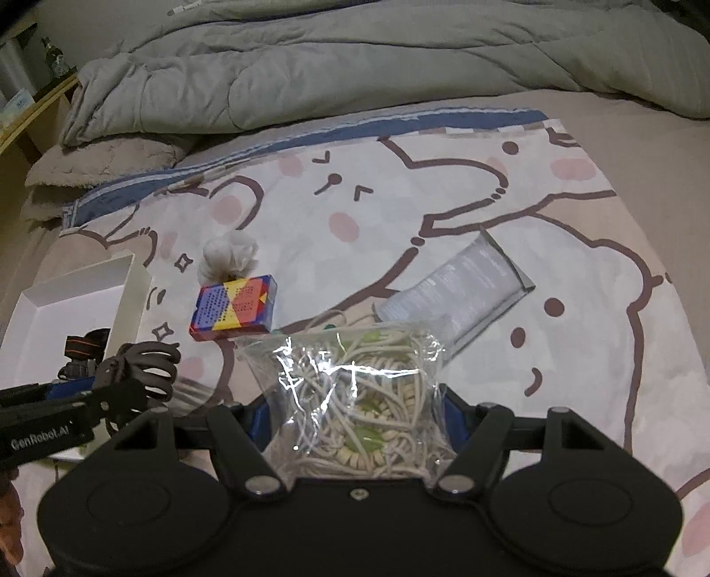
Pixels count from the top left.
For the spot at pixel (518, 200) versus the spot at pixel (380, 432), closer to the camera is the spot at pixel (380, 432).
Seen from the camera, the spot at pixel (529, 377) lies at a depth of 0.24 meters.
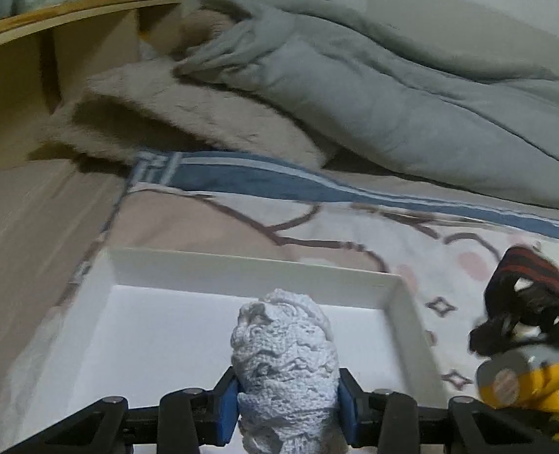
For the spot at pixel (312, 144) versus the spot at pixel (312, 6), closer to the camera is the spot at pixel (312, 144).
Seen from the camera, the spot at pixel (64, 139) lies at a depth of 0.56 meters.
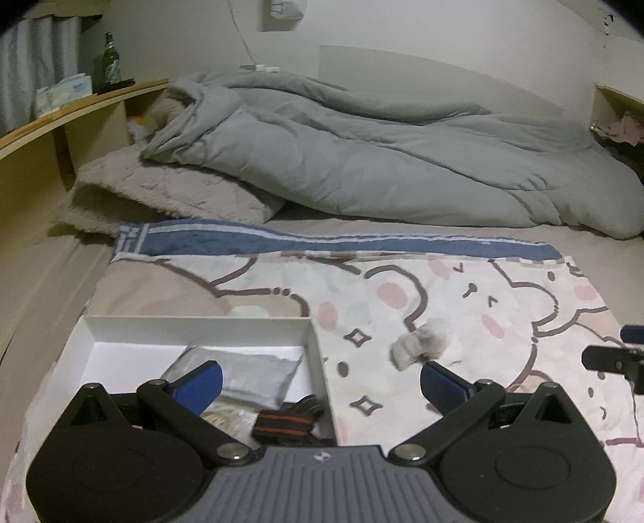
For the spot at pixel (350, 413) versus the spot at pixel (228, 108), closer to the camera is the spot at pixel (350, 413).
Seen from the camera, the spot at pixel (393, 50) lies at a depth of 0.82 meters.
